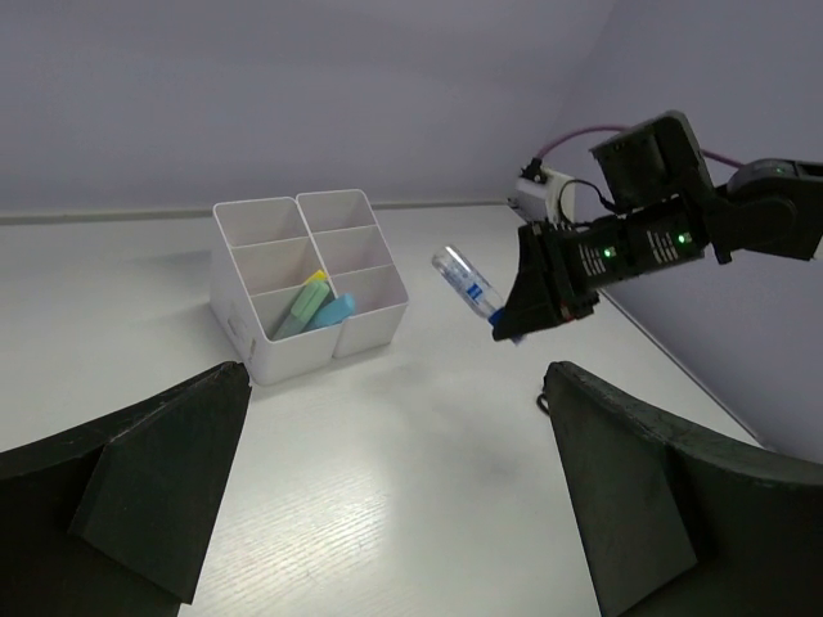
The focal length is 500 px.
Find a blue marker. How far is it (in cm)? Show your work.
Position in the image: (338, 309)
Endpoints: (306, 328), (354, 302)
Size in the image = sqrt((354 - 306)**2 + (328 - 302)**2) = 55 px
Physical size ~ 6.0 cm
Distance from the camera = focal length * physical size / size in the image = 500 * 6.0 / 55 = 54.5 cm
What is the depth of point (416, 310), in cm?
70.8
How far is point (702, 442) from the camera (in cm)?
8.4
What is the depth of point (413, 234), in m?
0.855
